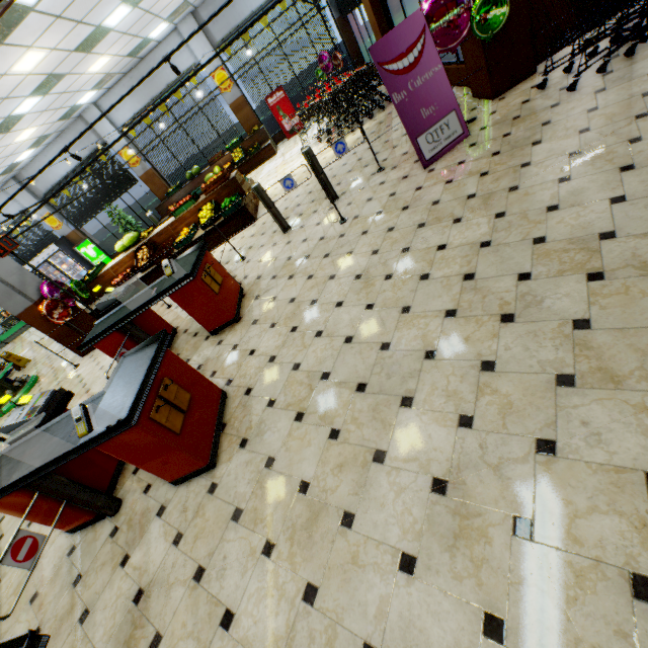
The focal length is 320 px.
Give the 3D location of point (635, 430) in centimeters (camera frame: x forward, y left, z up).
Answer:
(163, -156, -54)

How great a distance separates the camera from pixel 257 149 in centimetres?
1273

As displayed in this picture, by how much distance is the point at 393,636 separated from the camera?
5.23 feet

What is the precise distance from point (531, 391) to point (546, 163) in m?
2.76

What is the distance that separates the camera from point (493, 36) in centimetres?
473

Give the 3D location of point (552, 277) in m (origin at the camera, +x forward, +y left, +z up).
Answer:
(2.46, -1.74, 0.35)

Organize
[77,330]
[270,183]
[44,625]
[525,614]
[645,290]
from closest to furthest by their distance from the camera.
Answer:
[525,614], [645,290], [44,625], [77,330], [270,183]

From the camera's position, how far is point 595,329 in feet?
6.72

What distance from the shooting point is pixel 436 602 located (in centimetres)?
159

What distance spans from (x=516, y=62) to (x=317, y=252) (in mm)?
4218

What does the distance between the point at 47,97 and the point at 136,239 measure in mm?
5022

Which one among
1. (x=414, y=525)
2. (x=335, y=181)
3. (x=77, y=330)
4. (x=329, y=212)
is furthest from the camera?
(x=77, y=330)

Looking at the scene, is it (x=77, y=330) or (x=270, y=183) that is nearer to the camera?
(x=77, y=330)

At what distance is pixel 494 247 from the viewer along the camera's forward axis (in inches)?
118

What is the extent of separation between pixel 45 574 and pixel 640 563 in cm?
484

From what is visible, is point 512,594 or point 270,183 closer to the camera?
point 512,594

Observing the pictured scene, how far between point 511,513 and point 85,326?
358 inches

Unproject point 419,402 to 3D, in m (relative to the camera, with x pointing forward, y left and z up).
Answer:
(2.36, -0.70, -0.57)

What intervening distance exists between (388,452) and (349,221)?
3771mm

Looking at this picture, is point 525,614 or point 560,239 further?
point 560,239

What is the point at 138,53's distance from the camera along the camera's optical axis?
37.3 feet

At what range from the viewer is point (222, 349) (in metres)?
4.48

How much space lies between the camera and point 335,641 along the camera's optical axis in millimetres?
1699
